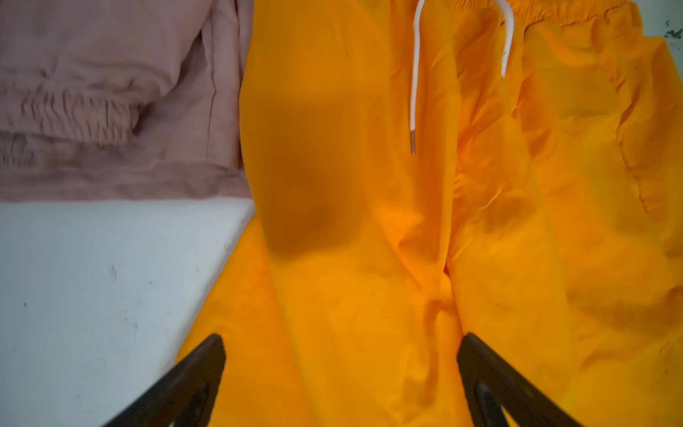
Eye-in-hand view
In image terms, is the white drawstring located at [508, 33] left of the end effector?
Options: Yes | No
No
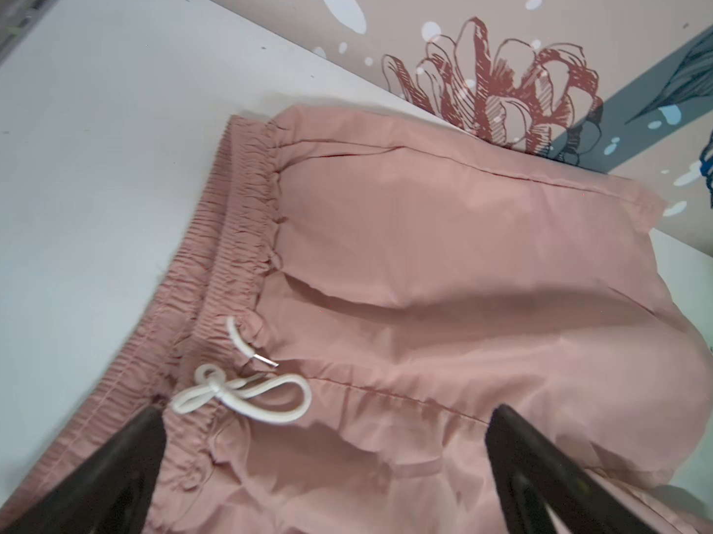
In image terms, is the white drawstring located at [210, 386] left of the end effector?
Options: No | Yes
Yes
